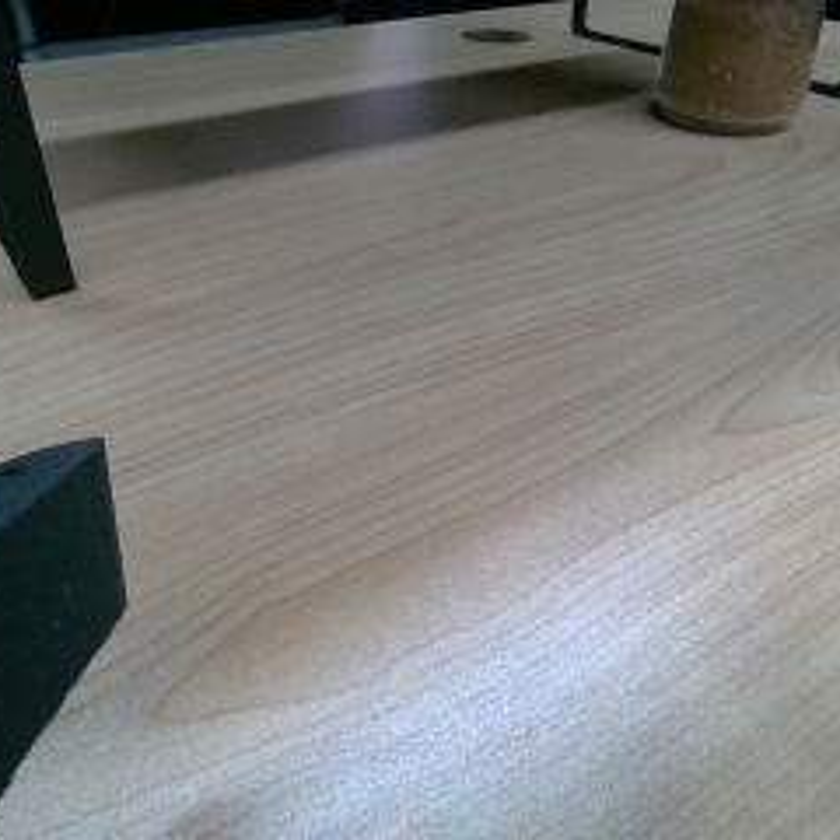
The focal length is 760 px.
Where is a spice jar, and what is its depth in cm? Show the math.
Position in the image: (740, 43)
Endpoints: (663, 66), (810, 66)
Span in pixels = 810 - 663 = 147 px
Real span ≈ 8.1 cm
Depth = focal length * real span / span in pixels = 760 * 8.1 / 147 = 41.9 cm
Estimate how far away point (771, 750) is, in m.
0.15
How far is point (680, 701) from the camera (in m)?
0.16
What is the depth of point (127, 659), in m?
0.16
